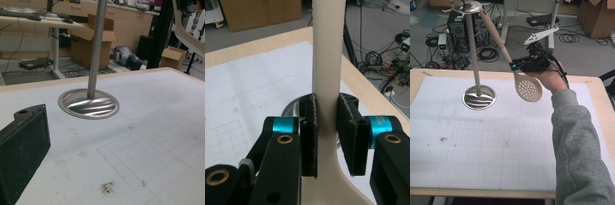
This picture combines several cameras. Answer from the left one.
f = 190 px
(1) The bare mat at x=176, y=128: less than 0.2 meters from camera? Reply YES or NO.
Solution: NO.
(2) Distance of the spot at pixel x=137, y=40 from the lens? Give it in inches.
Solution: Somewhere near 138.7 inches.
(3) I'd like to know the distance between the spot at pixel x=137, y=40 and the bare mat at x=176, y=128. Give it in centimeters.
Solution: Just about 338.9 centimeters.
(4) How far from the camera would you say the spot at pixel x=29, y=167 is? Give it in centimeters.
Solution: It's about 7.4 centimeters away.
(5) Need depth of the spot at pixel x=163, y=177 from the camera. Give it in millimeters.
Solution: Approximately 289 millimeters.
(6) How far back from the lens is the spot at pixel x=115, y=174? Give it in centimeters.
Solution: Around 28.5 centimeters.
